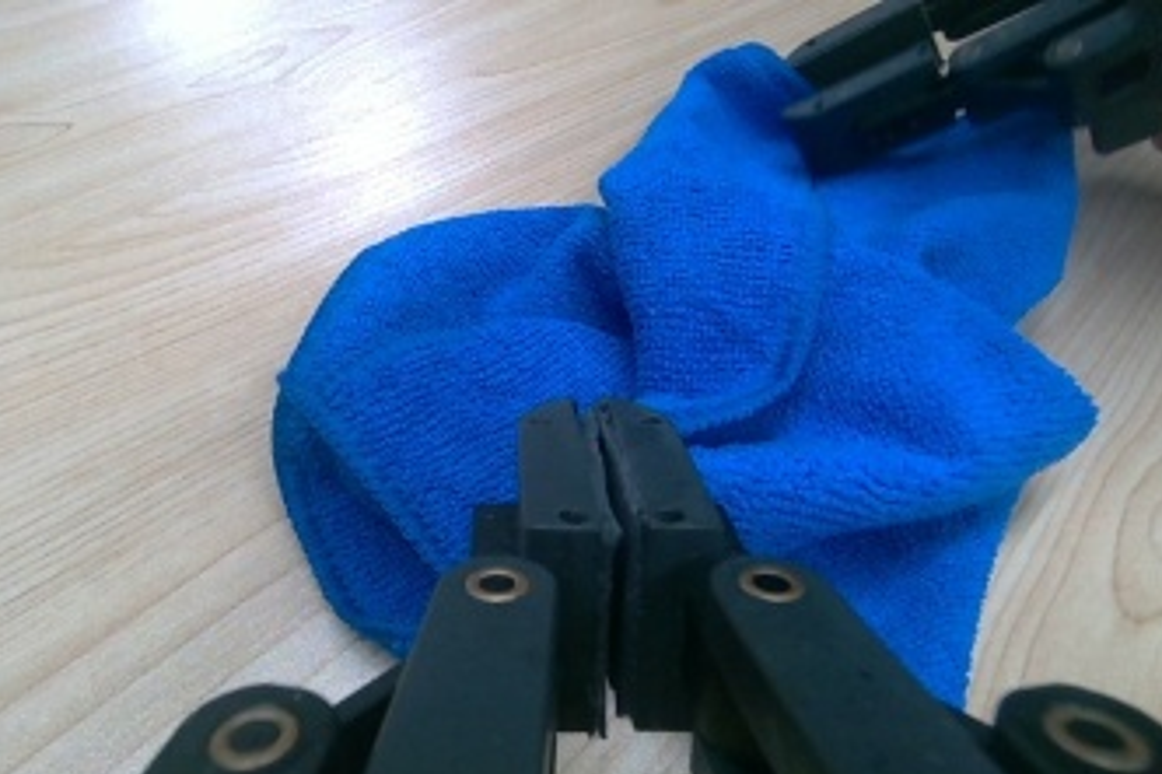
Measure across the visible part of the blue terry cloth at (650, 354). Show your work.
True size ≈ 14.1 cm
Opposite edges: (312, 325), (1082, 393)
Size in pixels = √((1082 − 312)² + (393 − 325)²) = 773 px
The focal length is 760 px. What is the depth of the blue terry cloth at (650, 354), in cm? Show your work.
Distance = focal length × true size / size in pixels = 760 × 14.1 / 773 = 13.9 cm
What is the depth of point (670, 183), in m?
0.163
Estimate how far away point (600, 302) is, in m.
0.166
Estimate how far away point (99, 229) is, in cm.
19.9
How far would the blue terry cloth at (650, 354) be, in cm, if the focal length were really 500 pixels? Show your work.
Distance = focal length × true size / size in pixels = 500 × 14.1 / 773 = 9.1 cm
